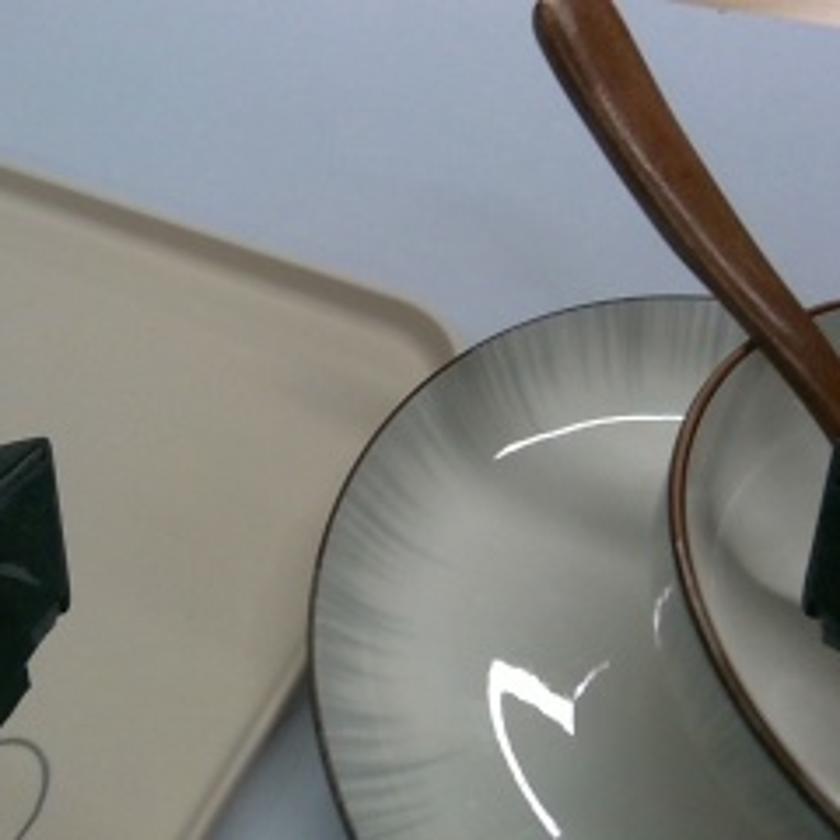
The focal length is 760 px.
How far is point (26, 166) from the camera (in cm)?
32.5
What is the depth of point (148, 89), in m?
0.353
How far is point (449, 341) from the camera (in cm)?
22.7
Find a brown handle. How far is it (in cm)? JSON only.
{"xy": [729, 250], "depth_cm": 13.7}
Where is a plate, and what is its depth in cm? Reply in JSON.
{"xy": [505, 726], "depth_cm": 17.1}
